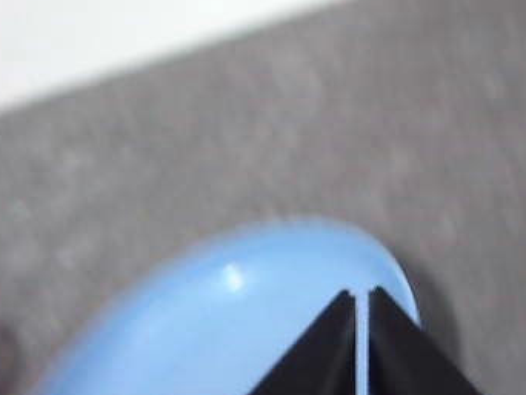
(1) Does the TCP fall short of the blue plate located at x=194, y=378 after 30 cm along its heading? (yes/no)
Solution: No
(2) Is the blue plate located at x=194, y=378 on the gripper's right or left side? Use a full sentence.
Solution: With the gripper as reference, the blue plate located at x=194, y=378 sits to the left.
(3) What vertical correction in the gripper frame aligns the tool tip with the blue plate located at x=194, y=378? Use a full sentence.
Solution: In gripper coordinates, the vertical correction needed to align with the blue plate located at x=194, y=378 is 15.8 cm down.
